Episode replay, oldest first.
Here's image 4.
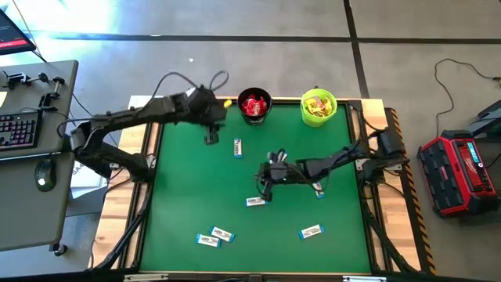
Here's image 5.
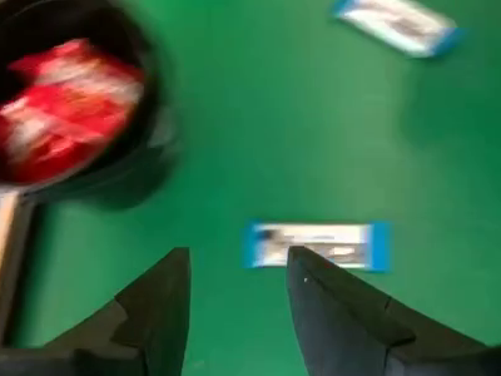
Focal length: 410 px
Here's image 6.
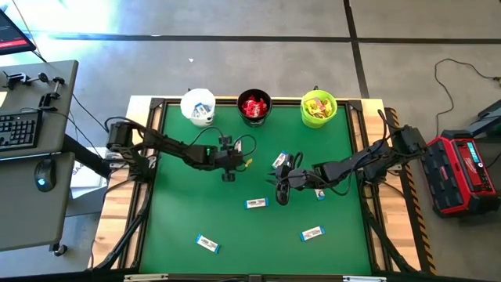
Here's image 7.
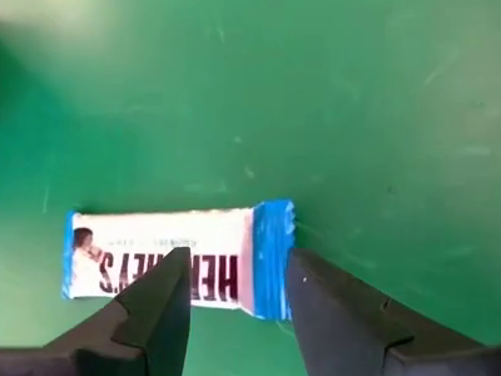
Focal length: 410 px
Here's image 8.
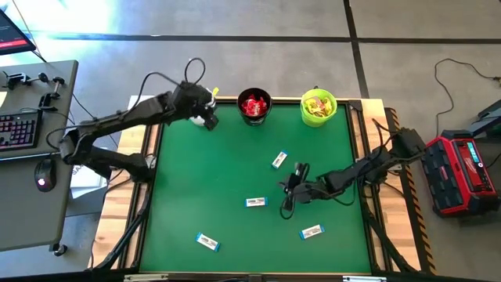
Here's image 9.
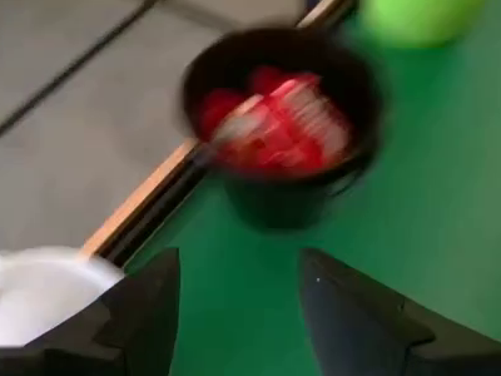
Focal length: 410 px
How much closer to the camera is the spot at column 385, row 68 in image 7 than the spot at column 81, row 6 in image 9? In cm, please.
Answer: 191 centimeters
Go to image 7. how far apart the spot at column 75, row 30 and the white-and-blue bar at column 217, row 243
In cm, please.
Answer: 12 centimeters
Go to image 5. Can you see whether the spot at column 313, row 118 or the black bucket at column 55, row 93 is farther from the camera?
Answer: the spot at column 313, row 118
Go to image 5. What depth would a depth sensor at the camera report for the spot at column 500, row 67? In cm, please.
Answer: 31 centimeters
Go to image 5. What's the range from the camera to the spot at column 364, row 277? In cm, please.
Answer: 28 centimeters
